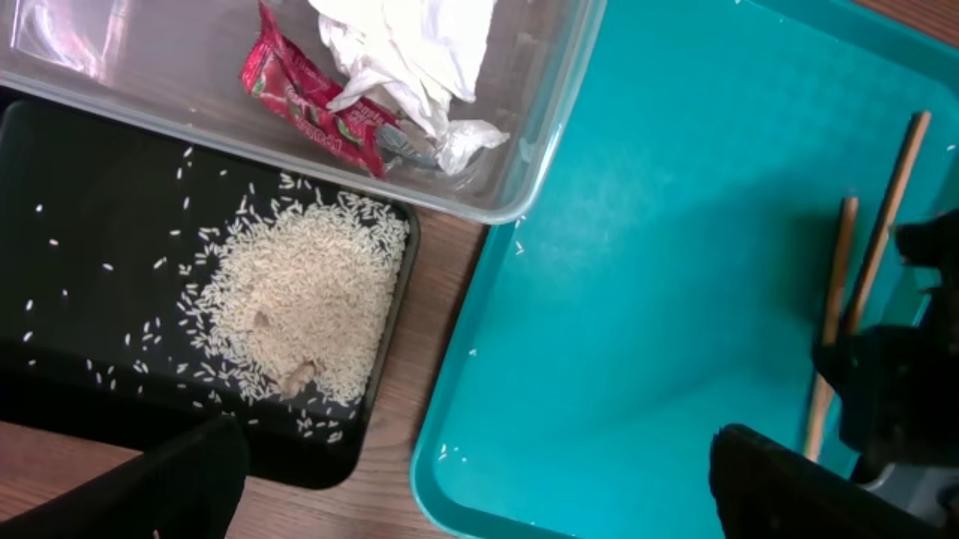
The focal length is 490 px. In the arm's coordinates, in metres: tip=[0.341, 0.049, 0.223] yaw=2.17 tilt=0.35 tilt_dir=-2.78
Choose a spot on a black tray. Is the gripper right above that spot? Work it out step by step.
Black tray: at (89, 300)
Going straight down, the gripper lands at: (451, 282)
Error right in the picture ≈ -0.230 m
Error up in the picture ≈ -0.012 m
Picture right, in the arm's axes = (cos(yaw), sin(yaw)) = (cos(2.17), sin(2.17)) = (-0.564, 0.826)
Picture up, in the arm's axes = (-sin(yaw), cos(yaw)) = (-0.826, -0.564)
Move = error right · picture right + error up · picture up = -0.230 · (-0.564, 0.826) + (-0.012) · (-0.826, -0.564) = (0.140, -0.183) m
Goal = tip + move = (0.341, 0.049) + (0.140, -0.183) = (0.481, -0.134) m
Length of the move = √(0.140² + (-0.183)²) = 0.230 m
Lined up (within 0.02 m)? 0.230 ≥ 0.02, so no
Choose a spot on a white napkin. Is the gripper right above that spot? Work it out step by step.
White napkin: at (412, 54)
Going straight down, the gripper lands at: (451, 282)
Error right in the picture ≈ -0.023 m
Error up in the picture ≈ 0.130 m
Picture right, in the arm's axes = (cos(yaw), sin(yaw)) = (cos(2.17), sin(2.17)) = (-0.564, 0.826)
Picture up, in the arm's axes = (-sin(yaw), cos(yaw)) = (-0.826, -0.564)
Move = error right · picture right + error up · picture up = -0.023 · (-0.564, 0.826) + 0.130 · (-0.826, -0.564) = (-0.094, -0.092) m
Goal = tip + move = (0.341, 0.049) + (-0.094, -0.092) = (0.247, -0.043) m
Length of the move = √((-0.094)² + (-0.092)²) = 0.132 m
Lined up (within 0.02 m)? 0.132 ≥ 0.02, so no
